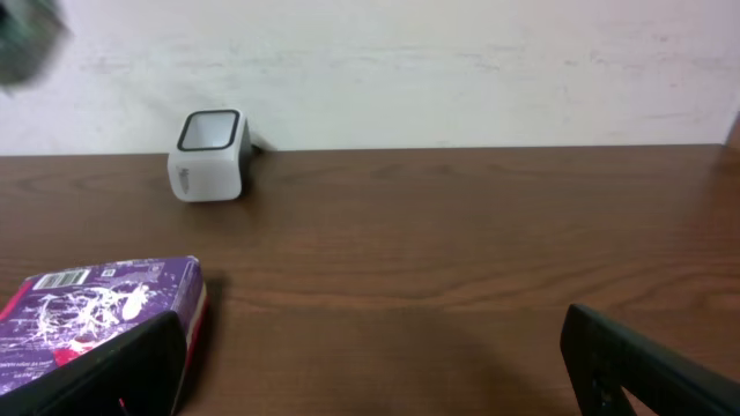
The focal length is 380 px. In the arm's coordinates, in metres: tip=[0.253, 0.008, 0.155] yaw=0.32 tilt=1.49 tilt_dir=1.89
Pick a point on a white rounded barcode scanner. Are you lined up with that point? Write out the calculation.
White rounded barcode scanner: pixel (209, 156)
Going straight down, the gripper lands: below the image
Offset right in the image ~ -0.194 m
Offset up in the image ~ 0.356 m
Image right, in the arm's axes = (cos(yaw), sin(yaw)) = (cos(0.32), sin(0.32)) = (0.949, 0.315)
Image up, in the arm's axes = (-sin(yaw), cos(yaw)) = (-0.315, 0.949)
Move = offset right * image right + offset up * image up = -0.194 * (0.949, 0.315) + 0.356 * (-0.315, 0.949) = (-0.296, 0.277) m
Target = tip + move = (0.253, 0.008) + (-0.296, 0.277) = (-0.043, 0.285) m
Length of the move = sqrt((-0.296)**2 + 0.277**2) = 0.405 m
Lined up (within 0.02 m)? 0.405 >= 0.02, so no
